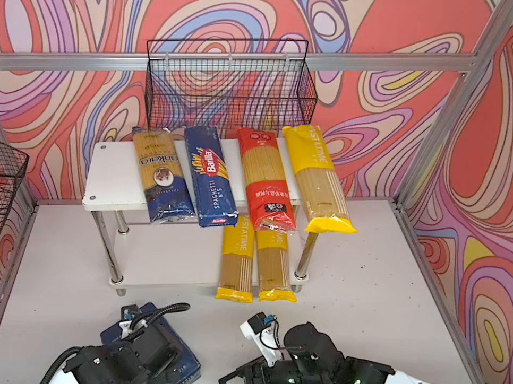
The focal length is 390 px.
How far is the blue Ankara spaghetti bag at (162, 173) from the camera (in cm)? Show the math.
Endpoints: (143, 177), (182, 169)
Real size ≈ 8.0 cm
Size in the image = √((182 − 143)² + (177 − 169)²) = 40 px
Depth = focal length × real size ÷ size in the image = 390 × 8.0 ÷ 40 = 78.0 cm
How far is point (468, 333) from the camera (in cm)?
98.7
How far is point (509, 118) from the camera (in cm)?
84.8
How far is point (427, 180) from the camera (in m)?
1.166
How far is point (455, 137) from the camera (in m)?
1.035
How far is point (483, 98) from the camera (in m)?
0.941
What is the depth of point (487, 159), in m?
0.902
